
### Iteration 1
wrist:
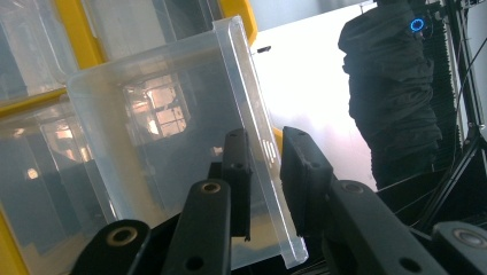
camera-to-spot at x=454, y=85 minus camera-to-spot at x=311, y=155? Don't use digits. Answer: four feet
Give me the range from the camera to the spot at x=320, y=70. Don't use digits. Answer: six feet

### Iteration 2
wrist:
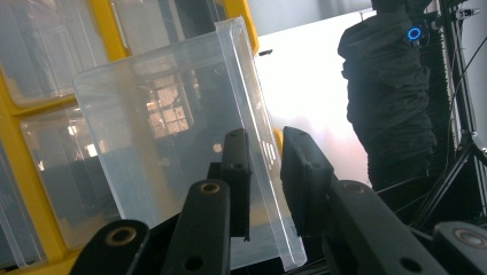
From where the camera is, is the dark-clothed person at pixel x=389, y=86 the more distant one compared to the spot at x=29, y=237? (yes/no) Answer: yes
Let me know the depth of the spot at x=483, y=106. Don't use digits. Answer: four feet
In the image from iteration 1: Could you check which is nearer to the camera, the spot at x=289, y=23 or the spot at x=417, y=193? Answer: the spot at x=417, y=193
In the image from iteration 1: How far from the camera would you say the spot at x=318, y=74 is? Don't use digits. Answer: six feet
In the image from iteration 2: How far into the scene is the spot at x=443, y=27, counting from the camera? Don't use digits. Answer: four feet
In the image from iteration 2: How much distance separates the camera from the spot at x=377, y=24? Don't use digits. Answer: five feet
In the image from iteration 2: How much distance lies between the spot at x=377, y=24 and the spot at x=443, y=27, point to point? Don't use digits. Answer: one foot
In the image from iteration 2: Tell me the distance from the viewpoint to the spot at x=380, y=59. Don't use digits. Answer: five feet
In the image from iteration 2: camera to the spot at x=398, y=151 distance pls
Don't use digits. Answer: five feet
